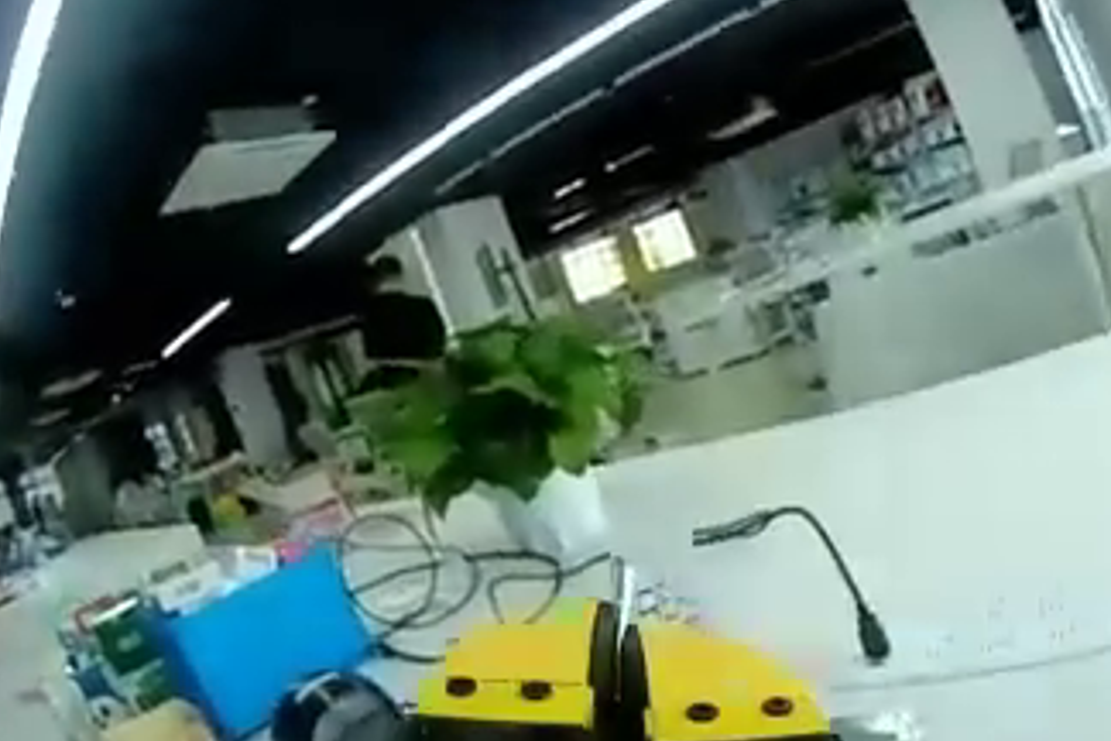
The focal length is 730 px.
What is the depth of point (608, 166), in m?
5.065
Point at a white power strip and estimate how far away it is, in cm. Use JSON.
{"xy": [1071, 619], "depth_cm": 35.9}
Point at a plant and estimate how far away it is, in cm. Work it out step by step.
Location: (516, 409)
Edge pixels: (402, 476), (612, 346)
Size in the image = √((612 − 402)² + (476 − 346)²) = 247 px
Actual size ≈ 30.1 cm
Distance from the camera = focal length × actual size / size in the image = 730 × 30.1 / 247 = 89.0 cm
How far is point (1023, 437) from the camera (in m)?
0.656
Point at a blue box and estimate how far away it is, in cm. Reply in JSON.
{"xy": [279, 632], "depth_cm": 61.5}
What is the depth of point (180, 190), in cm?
356.6
